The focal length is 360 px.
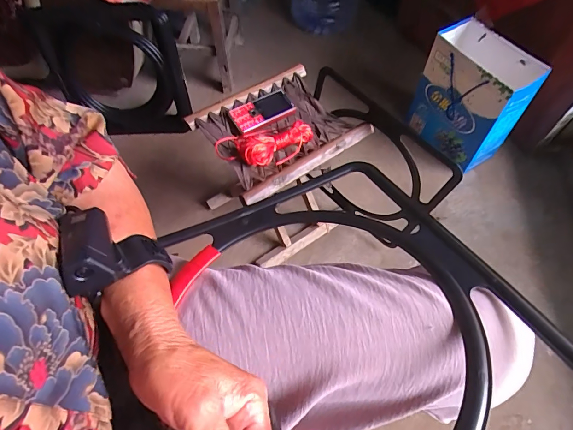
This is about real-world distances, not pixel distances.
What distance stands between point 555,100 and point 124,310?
1051mm

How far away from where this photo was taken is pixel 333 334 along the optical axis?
0.935 feet

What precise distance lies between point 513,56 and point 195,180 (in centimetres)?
85.6

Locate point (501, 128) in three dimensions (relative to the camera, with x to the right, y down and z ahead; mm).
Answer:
(525, -210, 878)

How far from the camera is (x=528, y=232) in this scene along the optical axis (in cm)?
91.1

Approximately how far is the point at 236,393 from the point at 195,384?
3.2cm

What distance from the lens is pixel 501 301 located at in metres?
0.28

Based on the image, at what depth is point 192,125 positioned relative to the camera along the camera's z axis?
2.230ft

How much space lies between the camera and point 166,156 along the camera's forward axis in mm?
1078

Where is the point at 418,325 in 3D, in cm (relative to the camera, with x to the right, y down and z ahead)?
(10.3, 8.6, 27.8)

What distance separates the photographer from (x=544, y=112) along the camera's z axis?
905mm

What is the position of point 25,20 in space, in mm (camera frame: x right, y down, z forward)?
(-674, -502, 925)

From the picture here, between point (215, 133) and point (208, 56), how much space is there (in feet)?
1.86

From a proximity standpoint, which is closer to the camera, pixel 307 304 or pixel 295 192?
pixel 307 304

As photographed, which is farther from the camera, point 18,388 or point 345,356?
point 345,356

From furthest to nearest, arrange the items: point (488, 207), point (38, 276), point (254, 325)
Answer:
point (488, 207), point (254, 325), point (38, 276)

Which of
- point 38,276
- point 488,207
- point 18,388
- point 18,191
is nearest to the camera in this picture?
point 18,388

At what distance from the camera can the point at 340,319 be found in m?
0.29

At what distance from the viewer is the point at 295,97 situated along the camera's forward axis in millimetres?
759

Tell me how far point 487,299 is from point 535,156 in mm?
929

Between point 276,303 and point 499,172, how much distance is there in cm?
93.9

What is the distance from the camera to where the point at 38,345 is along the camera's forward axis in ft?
0.68
